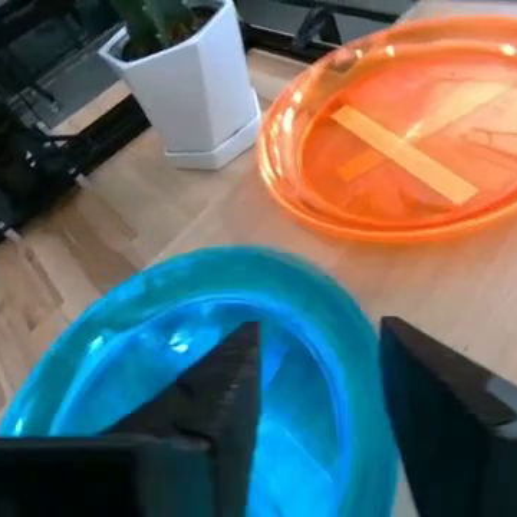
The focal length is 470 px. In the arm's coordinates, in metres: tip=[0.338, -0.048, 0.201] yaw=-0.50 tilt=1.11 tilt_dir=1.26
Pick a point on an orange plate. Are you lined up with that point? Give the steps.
Orange plate: at (432, 127)
Spot straight below the gripper: (372, 414)
Error right in the image ≈ 0.047 m
Error up in the image ≈ 0.142 m
Image right, in the arm's axes = (cos(yaw), sin(yaw)) = (cos(-0.50), sin(-0.50)) = (0.878, -0.479)
Image up, in the arm's axes = (-sin(yaw), cos(yaw)) = (0.479, 0.878)
Move = error right × image right + error up × image up = 0.047 × (0.878, -0.479) + 0.142 × (0.479, 0.878) = (0.109, 0.102) m
Goal = tip + move = (0.338, -0.048) + (0.109, 0.102) = (0.447, 0.054) m
Distance to move = √(0.109² + 0.102²) = 0.149 m
Lined up (within 0.02 m)? 0.149 ≥ 0.02, so no
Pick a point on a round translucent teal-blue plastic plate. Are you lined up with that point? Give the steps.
Round translucent teal-blue plastic plate: at (323, 460)
Spot straight below the gripper: (372, 414)
Error right in the image ≈ -0.020 m
Error up in the image ≈ -0.007 m
Image right, in the arm's axes = (cos(yaw), sin(yaw)) = (cos(-0.50), sin(-0.50)) = (0.878, -0.479)
Image up, in the arm's axes = (-sin(yaw), cos(yaw)) = (0.479, 0.878)
Move = error right × image right + error up × image up = -0.020 × (0.878, -0.479) + (-0.007) × (0.479, 0.878) = (-0.021, 0.003) m
Goal = tip + move = (0.338, -0.048) + (-0.021, 0.003) = (0.317, -0.045) m
Distance to move = √((-0.021)² + 0.003²) = 0.021 m
Lined up (within 0.02 m)? 0.021 ≥ 0.02, so no
